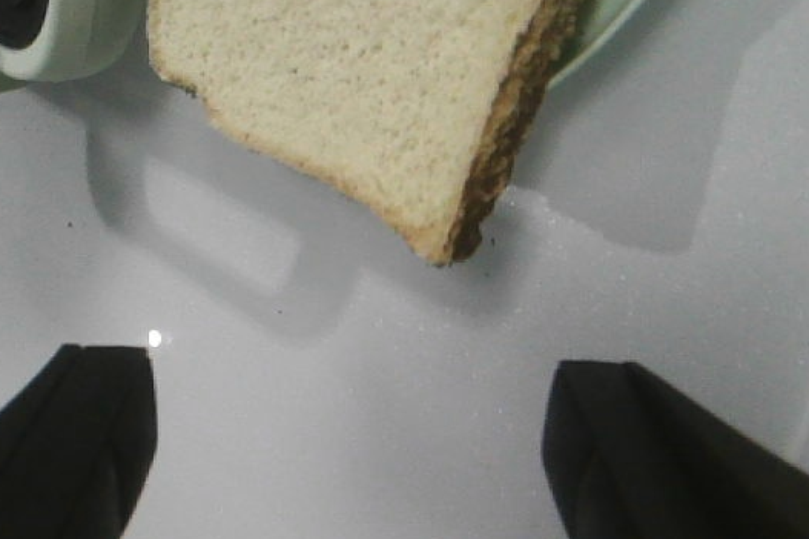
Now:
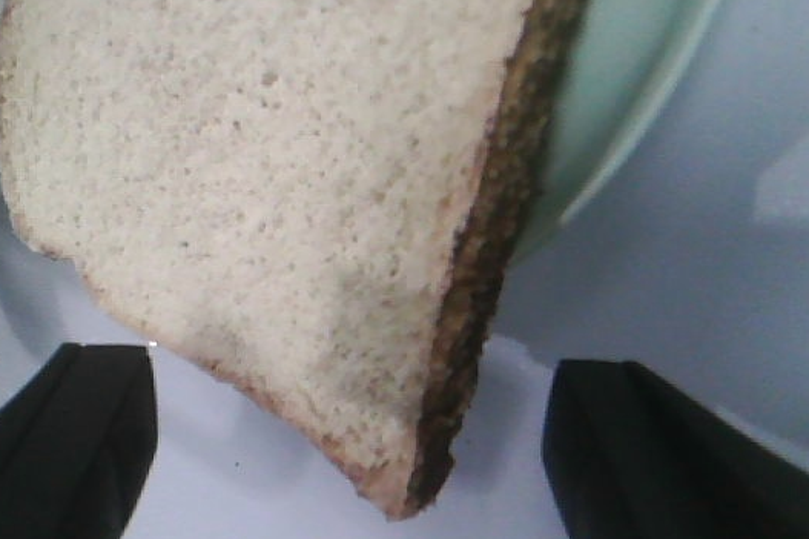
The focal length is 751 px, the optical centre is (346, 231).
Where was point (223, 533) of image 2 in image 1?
[249, 382]
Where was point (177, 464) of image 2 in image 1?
[221, 319]
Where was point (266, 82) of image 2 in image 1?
out of view
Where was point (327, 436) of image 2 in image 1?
[388, 208]
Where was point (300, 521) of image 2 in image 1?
[323, 365]
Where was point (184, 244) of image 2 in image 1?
[294, 71]
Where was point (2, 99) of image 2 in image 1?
out of view
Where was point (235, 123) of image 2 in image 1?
out of view
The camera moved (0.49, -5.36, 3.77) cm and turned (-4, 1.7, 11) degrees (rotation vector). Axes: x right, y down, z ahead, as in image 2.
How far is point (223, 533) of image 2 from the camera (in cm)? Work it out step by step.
In image 1: (249, 382)
Lens distortion: small
With the camera's turn undone = (249, 382) rotated by (4, -1.7, -11) degrees = (253, 347)
Disparity in y = 347 - 533 = -186 px
Pixels from centre = 347 - 231 = 116 px
Depth = (focal length × move down - pixels from centre × move ahead) / disparity = (751 × (-5.36) - 116 × 3.77) / (-186) = (-4025.36 - 437.32) / (-186) = -4462.68 / (-186) = 24.0 cm
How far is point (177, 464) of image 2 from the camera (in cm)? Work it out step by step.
In image 1: (221, 319)
Lens distortion: small
With the camera's turn undone = (221, 319) rotated by (4, -1.7, -11) degrees = (213, 291)
Disparity in y = 291 - 464 = -173 px
Pixels from centre = 291 - 231 = 60 px
Depth = (focal length × move down - pixels from centre × move ahead) / disparity = (751 × (-5.36) - 60 × 3.77) / (-173) = (-4025.36 - 226.2) / (-173) = -4251.56 / (-173) = 24.6 cm
